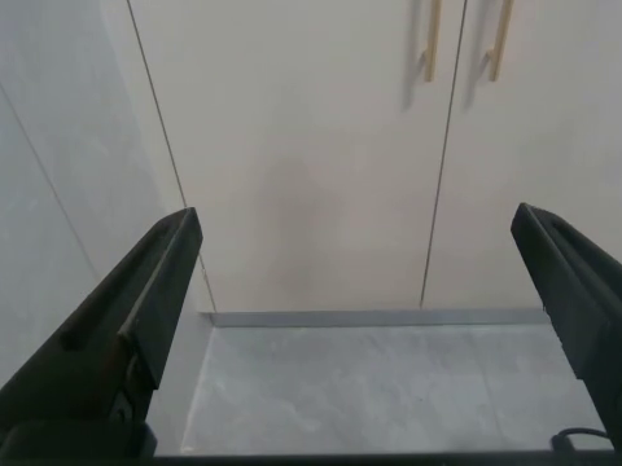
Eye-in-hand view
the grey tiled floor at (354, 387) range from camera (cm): 82.5
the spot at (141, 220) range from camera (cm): 61.5
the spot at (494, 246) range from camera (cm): 71.5
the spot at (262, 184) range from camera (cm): 64.1
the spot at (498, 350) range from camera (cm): 87.4
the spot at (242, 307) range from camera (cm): 82.4
